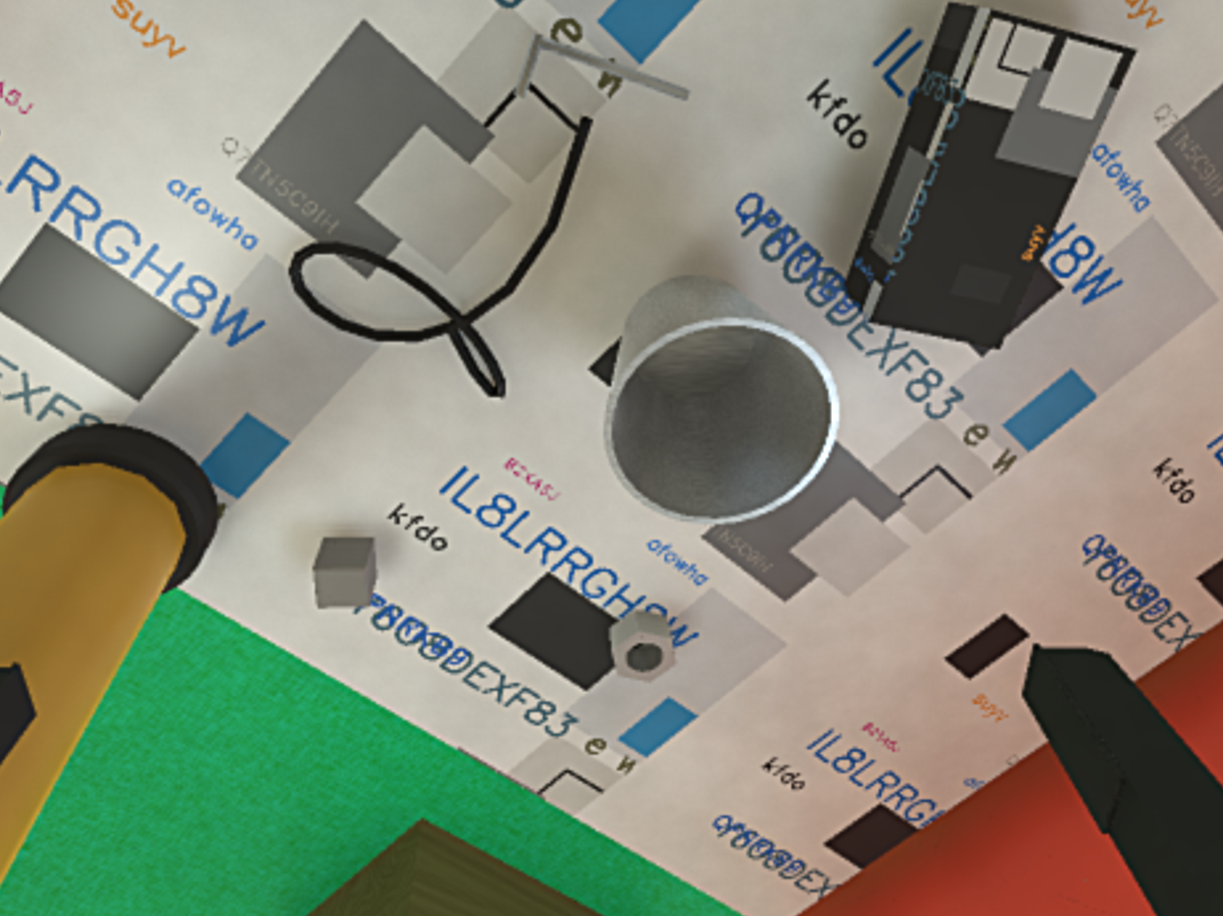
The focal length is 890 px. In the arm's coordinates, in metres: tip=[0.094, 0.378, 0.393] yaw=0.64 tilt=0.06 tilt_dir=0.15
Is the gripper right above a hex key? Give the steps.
Hex key: pixel (588, 62)
Where the gripper would land: (540, 117)
Offset right in the image ≈ 0.020 m
Offset up in the image ≈ 0.022 m
Image right, in the arm's axes = (cos(yaw), sin(yaw)) = (cos(0.64), sin(0.64)) = (0.802, 0.597)
Image up, in the arm's axes = (-sin(yaw), cos(yaw)) = (-0.597, 0.802)
Move = offset right × image right + offset up × image up = 0.020 × (0.802, 0.597) + 0.022 × (-0.597, 0.802) = (0.003, 0.030) m
New position = tip + move = (0.094, 0.378) + (0.003, 0.030) = (0.097, 0.408) m
Length of the move = √(0.003² + 0.030²) = 0.030 m
Lined up (within 0.02 m)? 0.030 ≥ 0.02, so no
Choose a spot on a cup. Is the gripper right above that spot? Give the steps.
Cup: pixel (716, 406)
Where the gripper would land: (540, 117)
Offset right in the image ≈ 0.077 m
Offset up in the image ≈ -0.132 m
Image right, in the arm's axes = (cos(yaw), sin(yaw)) = (cos(0.64), sin(0.64)) = (0.802, 0.597)
Image up, in the arm's axes = (-sin(yaw), cos(yaw)) = (-0.597, 0.802)
Move = offset right × image right + offset up × image up = 0.077 × (0.802, 0.597) + (-0.132) × (-0.597, 0.802) = (0.141, -0.060) m
New position = tip + move = (0.094, 0.378) + (0.141, -0.060) = (0.235, 0.318) m
Length of the move = √(0.141² + (-0.060)²) = 0.153 m
Lined up (within 0.02 m)? 0.153 ≥ 0.02, so no
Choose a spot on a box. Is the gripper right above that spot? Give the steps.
Box: pixel (980, 173)
Where the gripper would land: (540, 117)
Offset right in the image ≈ 0.173 m
Offset up in the image ≈ -0.017 m
Image right, in the arm's axes = (cos(yaw), sin(yaw)) = (cos(0.64), sin(0.64)) = (0.802, 0.597)
Image up, in the arm's axes = (-sin(yaw), cos(yaw)) = (-0.597, 0.802)
Move = offset right × image right + offset up × image up = 0.173 × (0.802, 0.597) + (-0.017) × (-0.597, 0.802) = (0.149, 0.090) m
New position = tip + move = (0.094, 0.378) + (0.149, 0.090) = (0.243, 0.468) m
Length of the move = √(0.149² + 0.090²) = 0.174 m
Lined up (within 0.02 m)? 0.174 ≥ 0.02, so no
